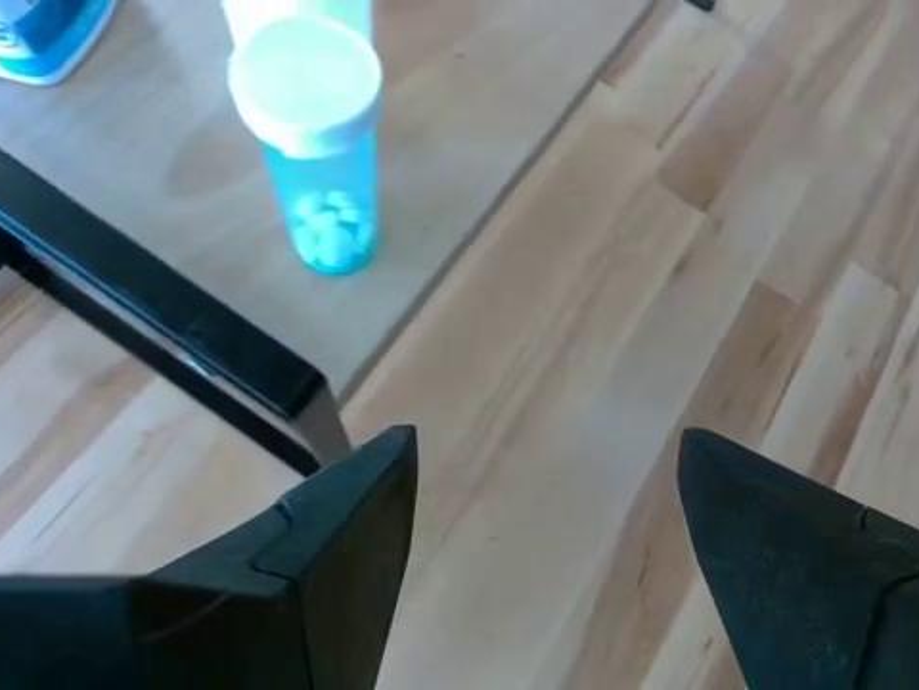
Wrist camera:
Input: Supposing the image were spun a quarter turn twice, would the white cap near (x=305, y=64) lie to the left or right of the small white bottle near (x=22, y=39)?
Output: left
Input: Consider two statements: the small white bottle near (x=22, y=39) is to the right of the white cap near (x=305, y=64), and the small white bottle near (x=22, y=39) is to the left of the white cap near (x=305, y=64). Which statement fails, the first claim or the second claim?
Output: the first claim
